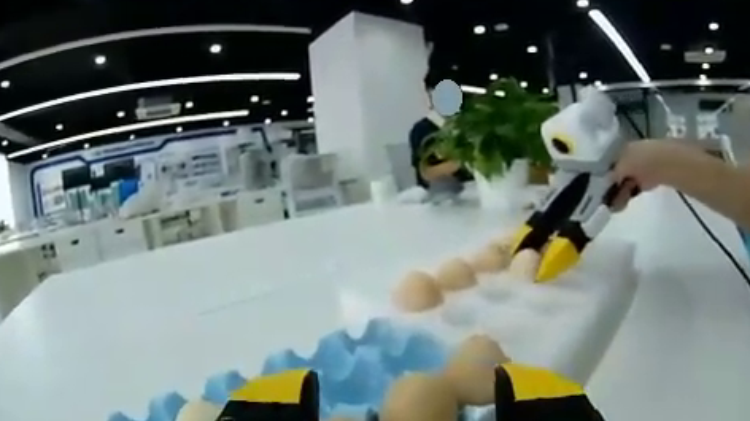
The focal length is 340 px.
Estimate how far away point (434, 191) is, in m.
1.091
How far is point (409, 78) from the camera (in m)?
3.730
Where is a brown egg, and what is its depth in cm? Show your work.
Position in the image: (415, 296)
Endpoints: (394, 292), (440, 292)
Span in the image = 440 - 394 = 46 px
Actual span ≈ 4.1 cm
Distance from the camera = focal length × actual span / span in the image = 340 × 4.1 / 46 = 30.3 cm
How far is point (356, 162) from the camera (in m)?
3.560
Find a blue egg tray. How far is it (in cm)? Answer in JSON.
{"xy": [359, 367], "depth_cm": 20.6}
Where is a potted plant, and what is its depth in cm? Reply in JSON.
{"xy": [490, 137], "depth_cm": 76.0}
